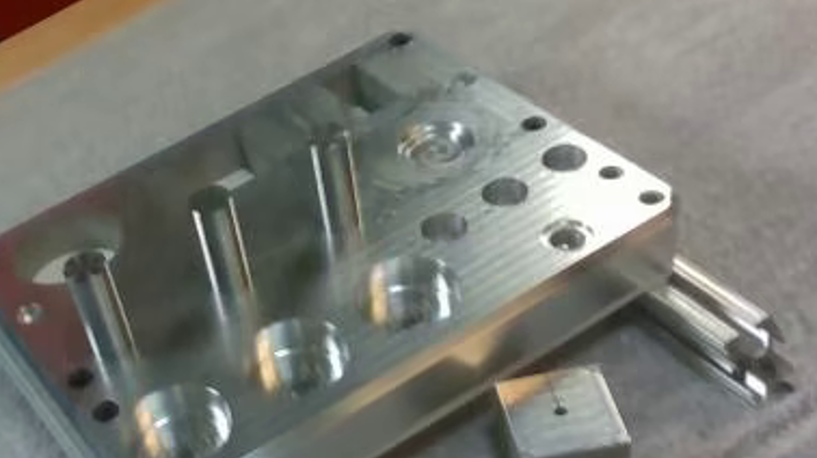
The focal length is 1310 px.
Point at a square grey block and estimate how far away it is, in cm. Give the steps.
Position in the image: (560, 418)
Opposite edges: (505, 446), (623, 426)
Apparent size = √((623 - 505)² + (446 - 426)²) = 120 px
Physical size ≈ 4.2 cm
Distance from the camera = focal length · physical size / apparent size = 1310 · 4.2 / 120 = 45.9 cm
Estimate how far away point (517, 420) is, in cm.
49.0
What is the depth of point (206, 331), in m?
0.52
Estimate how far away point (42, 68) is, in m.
0.79
